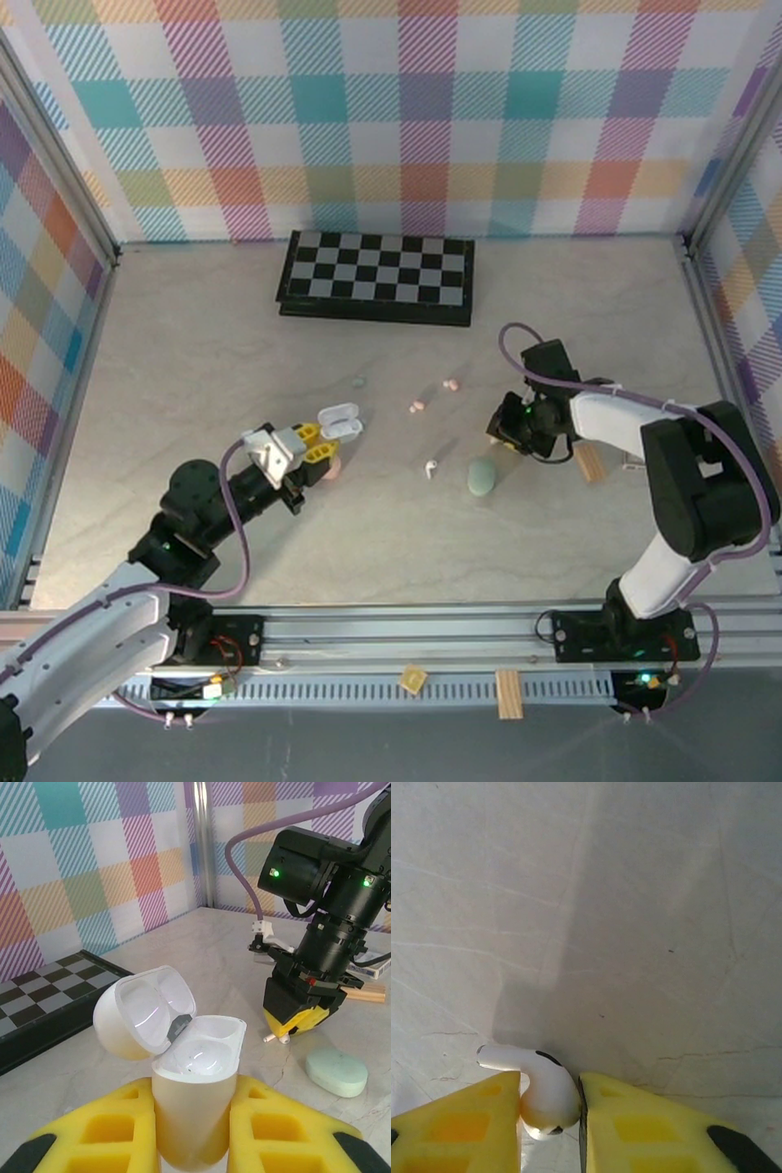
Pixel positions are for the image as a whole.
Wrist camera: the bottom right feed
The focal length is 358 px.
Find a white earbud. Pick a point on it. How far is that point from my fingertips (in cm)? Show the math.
Where the fingertips would meet: at (551, 1091), depth: about 9.3 cm
White earbud: at (546, 1095), depth: about 8.4 cm
Ahead = object depth - fingertip depth = 8.4 - 9.3 = -0.9 cm
Right of the fingertips: about -0.1 cm
Down from the fingertips: about -0.2 cm
Straight-line distance = sqrt(ahead^2 + right^2 + down^2) = sqrt((-0.9)^2 + (-0.1)^2 + (-0.2)^2) = 0.9 cm
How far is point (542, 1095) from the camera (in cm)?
8.5
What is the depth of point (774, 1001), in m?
0.07
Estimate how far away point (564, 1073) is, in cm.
8.9
